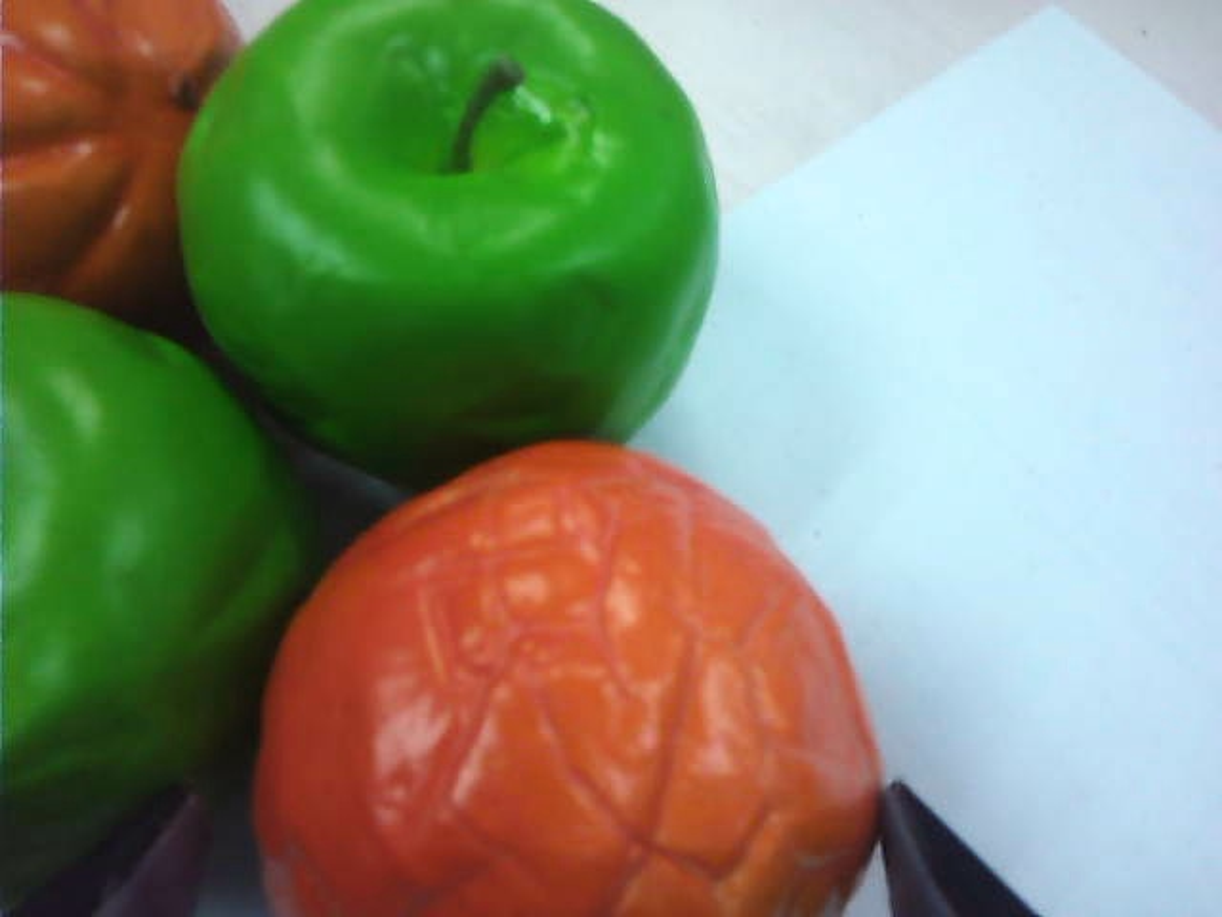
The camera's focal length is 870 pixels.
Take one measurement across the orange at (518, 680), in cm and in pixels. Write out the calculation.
Physical size ≈ 6.5 cm
Endpoints: (272, 680), (854, 680)
Size in pixels = 854 − 272 = 582 px
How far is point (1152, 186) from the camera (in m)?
0.194
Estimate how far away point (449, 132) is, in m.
0.113
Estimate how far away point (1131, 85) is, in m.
0.206
